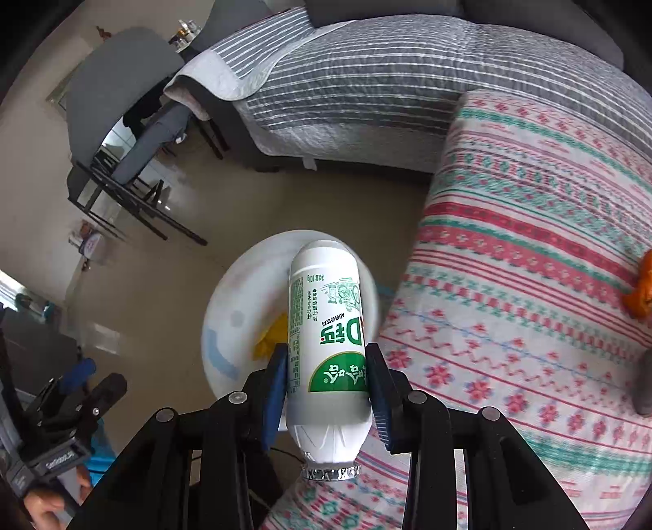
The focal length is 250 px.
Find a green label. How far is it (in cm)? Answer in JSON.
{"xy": [342, 370], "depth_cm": 9.4}
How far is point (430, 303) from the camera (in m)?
0.16
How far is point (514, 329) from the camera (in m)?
0.13
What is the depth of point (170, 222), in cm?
71.2
